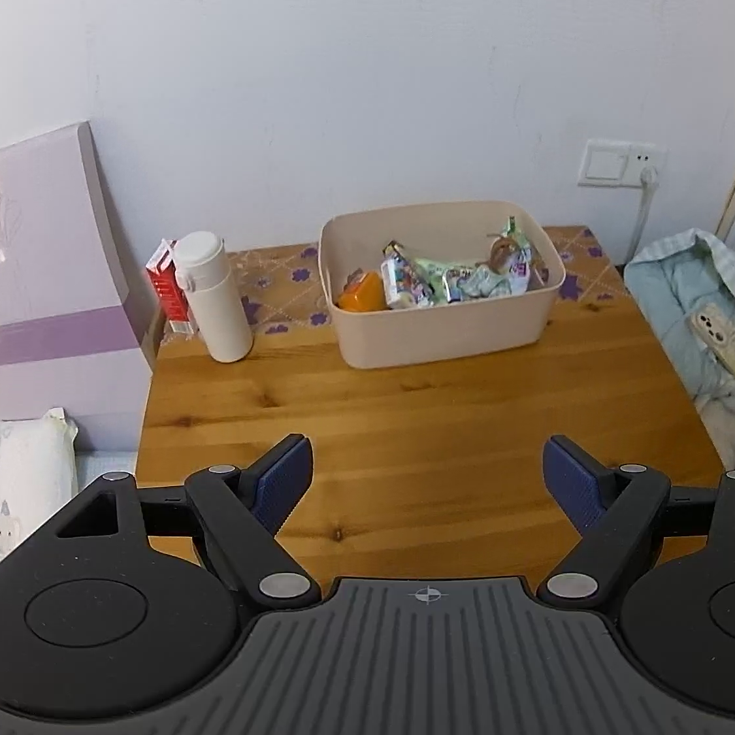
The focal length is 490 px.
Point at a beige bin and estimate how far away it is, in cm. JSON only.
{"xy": [436, 230], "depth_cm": 71.1}
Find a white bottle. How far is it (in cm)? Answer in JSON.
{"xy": [200, 257], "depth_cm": 50.0}
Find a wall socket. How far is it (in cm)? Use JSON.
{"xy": [610, 163], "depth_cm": 77.5}
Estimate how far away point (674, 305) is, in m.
0.80
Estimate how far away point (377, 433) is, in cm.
54.8
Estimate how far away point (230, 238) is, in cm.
76.5
